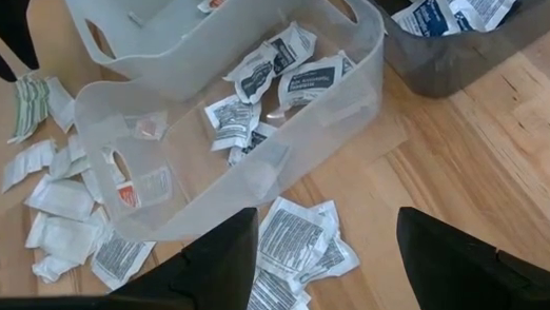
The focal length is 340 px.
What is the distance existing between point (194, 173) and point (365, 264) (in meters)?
0.159

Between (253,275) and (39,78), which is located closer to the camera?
(253,275)

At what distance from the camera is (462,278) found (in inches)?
2.67

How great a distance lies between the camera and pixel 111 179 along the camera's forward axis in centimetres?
23.0

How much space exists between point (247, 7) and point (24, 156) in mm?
301

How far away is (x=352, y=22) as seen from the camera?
0.223 metres

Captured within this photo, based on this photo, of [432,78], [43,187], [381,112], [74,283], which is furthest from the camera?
[43,187]

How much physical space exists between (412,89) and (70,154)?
1.071ft

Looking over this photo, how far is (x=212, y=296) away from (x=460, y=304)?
5.2cm

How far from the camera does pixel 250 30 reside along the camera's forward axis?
0.295m

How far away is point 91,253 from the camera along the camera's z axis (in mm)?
310

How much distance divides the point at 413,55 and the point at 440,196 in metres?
0.091

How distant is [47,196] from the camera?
35.1 cm

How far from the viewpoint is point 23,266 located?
340 millimetres

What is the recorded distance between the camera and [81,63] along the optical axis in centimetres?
41.4

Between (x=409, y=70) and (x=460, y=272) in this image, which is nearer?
(x=460, y=272)

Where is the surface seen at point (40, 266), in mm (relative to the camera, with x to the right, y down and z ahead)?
(-213, 101, 324)

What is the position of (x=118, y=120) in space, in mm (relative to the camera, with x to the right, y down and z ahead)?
(-124, -27, 283)

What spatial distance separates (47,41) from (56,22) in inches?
1.13

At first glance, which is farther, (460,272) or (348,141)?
(348,141)

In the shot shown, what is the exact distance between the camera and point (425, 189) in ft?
0.712

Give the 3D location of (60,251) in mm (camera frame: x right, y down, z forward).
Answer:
(-194, 88, 322)

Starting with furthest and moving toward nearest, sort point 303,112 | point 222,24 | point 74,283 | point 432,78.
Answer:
point 74,283 → point 222,24 → point 432,78 → point 303,112
